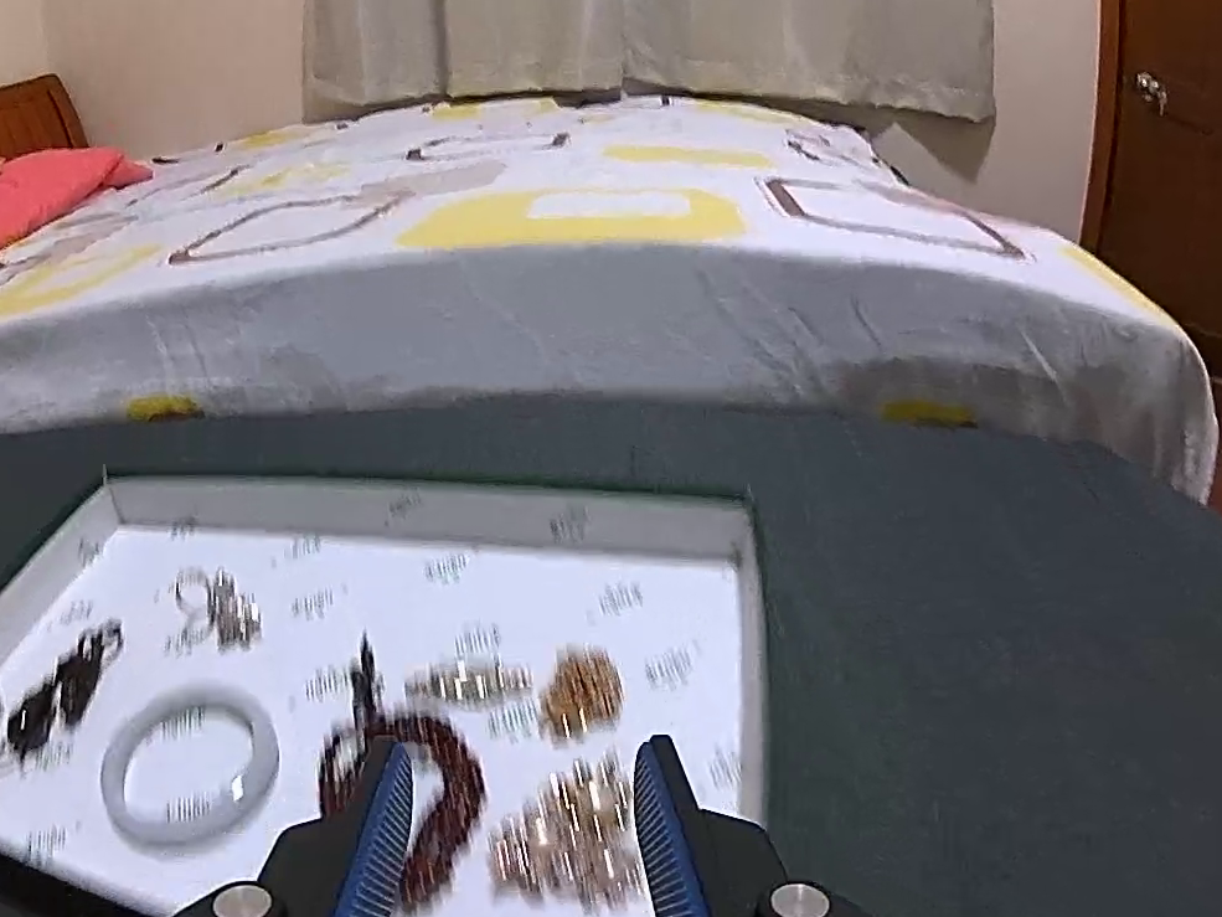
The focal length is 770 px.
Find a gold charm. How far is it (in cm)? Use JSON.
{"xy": [582, 696], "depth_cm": 26.3}
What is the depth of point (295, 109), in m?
1.679
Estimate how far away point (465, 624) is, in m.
0.299
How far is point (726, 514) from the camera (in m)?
0.300
